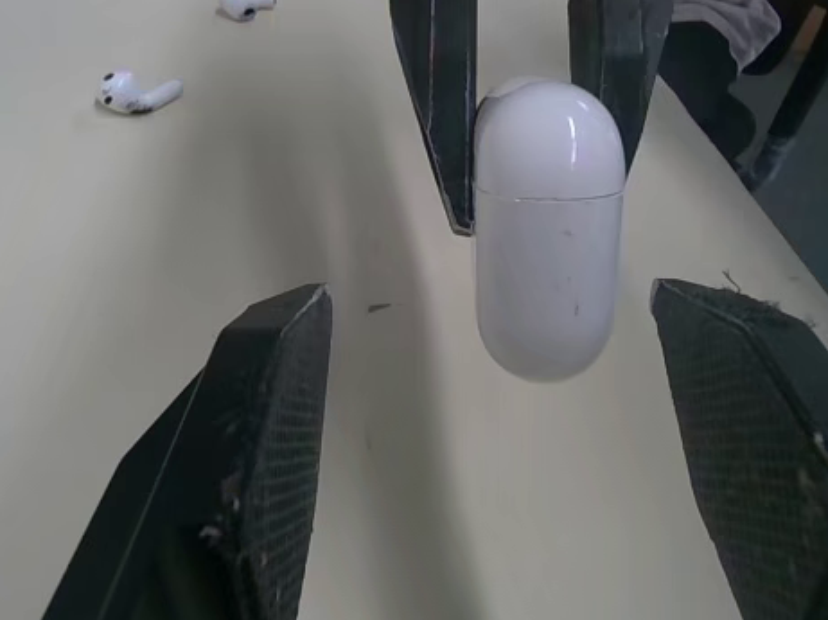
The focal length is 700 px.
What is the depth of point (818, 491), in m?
0.061
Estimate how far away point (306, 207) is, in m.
0.240
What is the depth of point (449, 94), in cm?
11.8
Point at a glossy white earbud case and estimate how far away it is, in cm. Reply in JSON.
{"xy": [548, 238], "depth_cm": 9.3}
